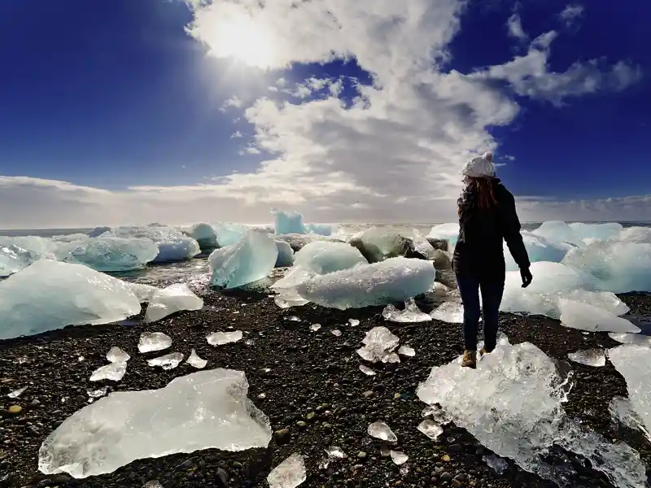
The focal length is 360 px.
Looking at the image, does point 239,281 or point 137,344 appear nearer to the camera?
point 137,344

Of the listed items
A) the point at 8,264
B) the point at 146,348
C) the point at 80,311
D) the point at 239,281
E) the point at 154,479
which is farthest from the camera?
the point at 8,264

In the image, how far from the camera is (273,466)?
197 cm

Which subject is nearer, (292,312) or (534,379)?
(534,379)

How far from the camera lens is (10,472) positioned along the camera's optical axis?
6.36 ft

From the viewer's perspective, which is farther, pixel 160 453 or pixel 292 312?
pixel 292 312

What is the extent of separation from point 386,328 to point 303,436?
1.87 meters

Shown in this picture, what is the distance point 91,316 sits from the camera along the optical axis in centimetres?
438

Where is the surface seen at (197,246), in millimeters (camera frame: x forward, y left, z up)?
(13188, 4733, -105)

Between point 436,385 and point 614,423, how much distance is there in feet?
3.61

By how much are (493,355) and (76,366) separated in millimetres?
3508

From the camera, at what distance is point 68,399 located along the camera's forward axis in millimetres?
2625

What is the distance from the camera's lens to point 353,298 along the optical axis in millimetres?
4984

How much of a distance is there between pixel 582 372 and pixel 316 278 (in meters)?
3.30

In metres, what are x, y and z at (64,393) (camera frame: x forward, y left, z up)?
(2.71, 1.98, -1.14)

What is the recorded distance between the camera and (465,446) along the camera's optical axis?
6.89 ft

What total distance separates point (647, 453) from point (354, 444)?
65.8 inches

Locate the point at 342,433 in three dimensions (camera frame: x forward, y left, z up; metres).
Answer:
(2.23, -0.11, -1.19)

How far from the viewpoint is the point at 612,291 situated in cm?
607

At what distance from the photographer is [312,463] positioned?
1992mm

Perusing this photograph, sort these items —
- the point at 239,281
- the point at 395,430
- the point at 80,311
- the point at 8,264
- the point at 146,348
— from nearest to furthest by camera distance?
the point at 395,430
the point at 146,348
the point at 80,311
the point at 239,281
the point at 8,264

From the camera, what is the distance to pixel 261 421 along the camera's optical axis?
2.31 meters

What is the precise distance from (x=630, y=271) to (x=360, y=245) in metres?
5.20
